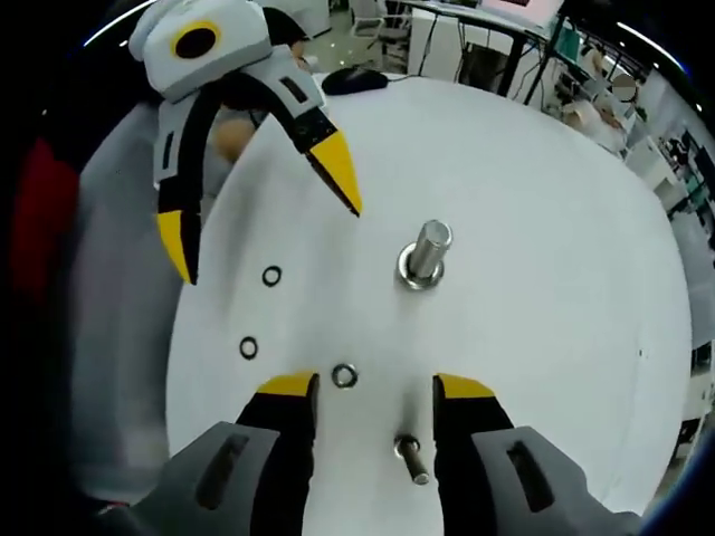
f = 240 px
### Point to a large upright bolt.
(427,252)

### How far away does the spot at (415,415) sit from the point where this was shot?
About 14.9 cm.

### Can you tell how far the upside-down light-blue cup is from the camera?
I can't spot any upside-down light-blue cup.

